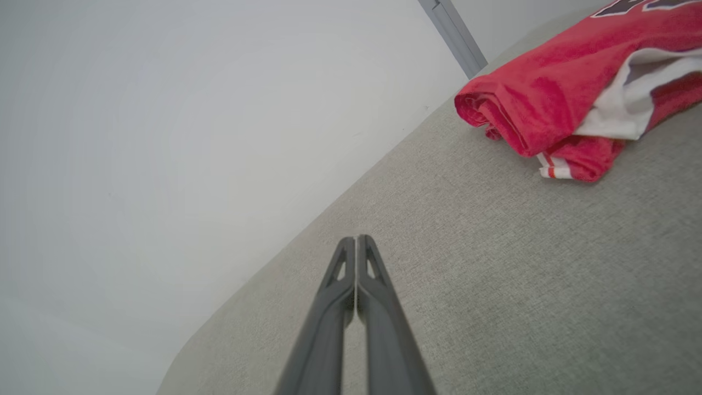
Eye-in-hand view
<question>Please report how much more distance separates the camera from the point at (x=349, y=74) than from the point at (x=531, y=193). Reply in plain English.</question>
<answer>About 14.1 in further away.</answer>
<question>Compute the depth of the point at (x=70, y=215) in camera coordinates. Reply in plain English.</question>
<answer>It's roughly 22.5 in from the lens.</answer>
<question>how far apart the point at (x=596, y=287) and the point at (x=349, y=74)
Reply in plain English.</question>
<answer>~21.1 in</answer>
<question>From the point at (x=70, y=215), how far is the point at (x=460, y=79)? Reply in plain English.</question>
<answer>Estimated: 35.8 in.</answer>
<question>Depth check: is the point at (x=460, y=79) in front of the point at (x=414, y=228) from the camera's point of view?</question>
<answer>No.</answer>
